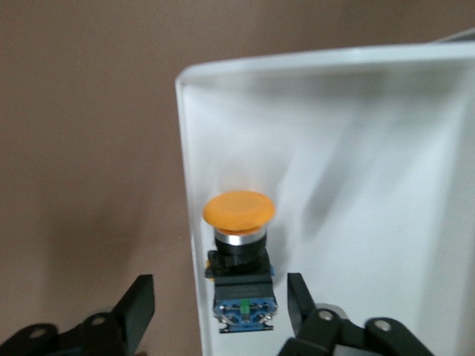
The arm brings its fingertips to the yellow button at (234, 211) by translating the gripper 0.008 meters to the right, 0.042 meters up and 0.001 meters forward.
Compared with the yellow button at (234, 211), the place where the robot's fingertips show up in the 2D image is lower.
